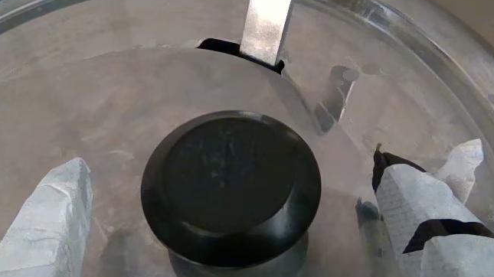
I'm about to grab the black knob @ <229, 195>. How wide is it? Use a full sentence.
The estimated width of the black knob @ <229, 195> is 1.8 inches.
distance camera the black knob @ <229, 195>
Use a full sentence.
By my estimate, the black knob @ <229, 195> is 4.8 inches from the camera.
